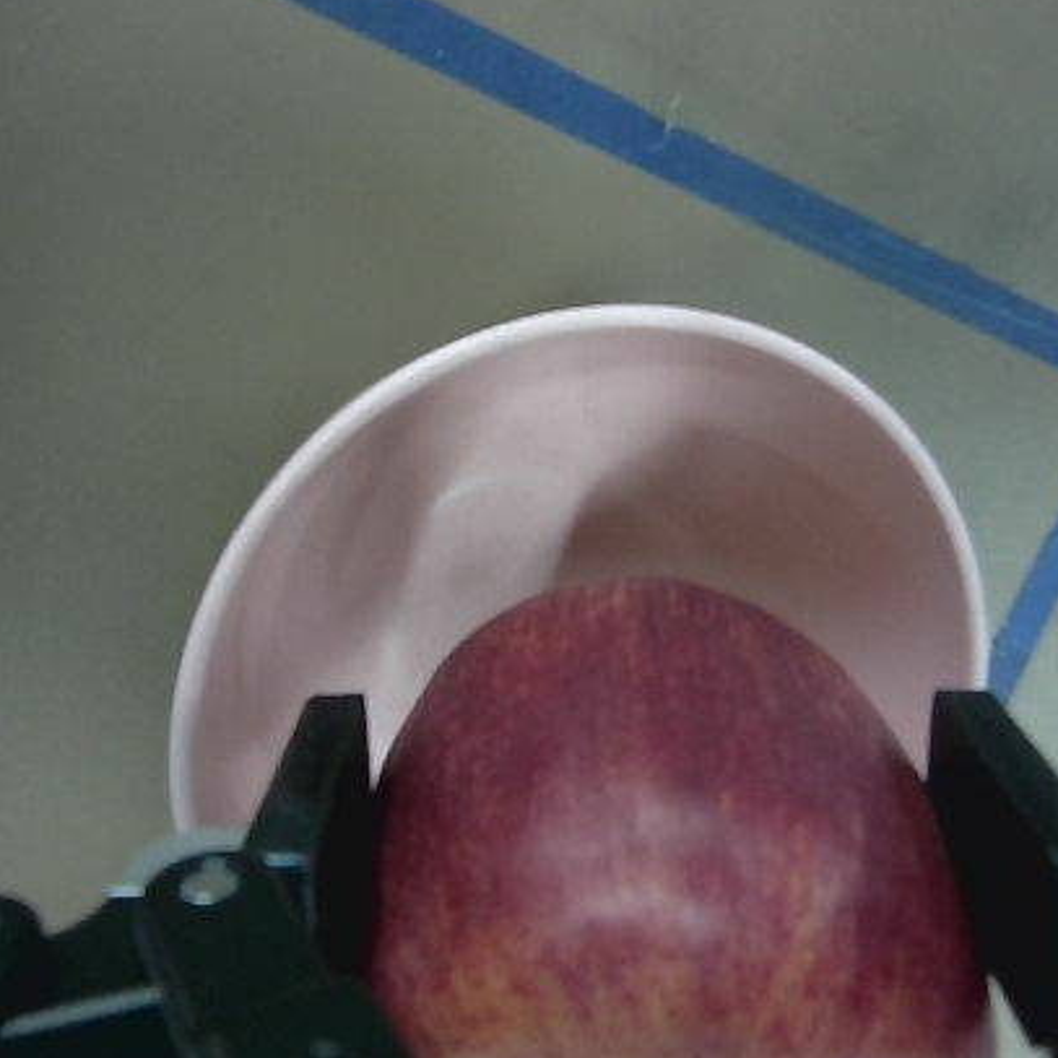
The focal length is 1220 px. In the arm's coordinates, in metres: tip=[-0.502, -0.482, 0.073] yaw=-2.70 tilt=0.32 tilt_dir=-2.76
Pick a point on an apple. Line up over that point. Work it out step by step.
Apple: pixel (661, 874)
Where the gripper would land: (647, 756)
Offset right in the picture ~ -0.011 m
Offset up in the picture ~ 0.005 m (measured in the arm's xy plane; from this camera angle, the point appears below the landing spot)
Picture right, in the arm's axes = (cos(yaw), sin(yaw)) = (cos(-2.70), sin(-2.70)) = (-0.904, -0.427)
Picture up, in the arm's axes = (-sin(yaw), cos(yaw)) = (0.427, -0.904)
Move = offset right * picture right + offset up * picture up = -0.011 * (-0.904, -0.427) + 0.005 * (0.427, -0.904) = (0.012, 0.000) m
New position = tip + move = (-0.502, -0.482) + (0.012, 0.000) = (-0.490, -0.482) m
Length of the move = sqrt(0.012**2 + 0.000**2) = 0.012 m
Lined up already (within 0.02 m)? 0.012 < 0.02, so yes
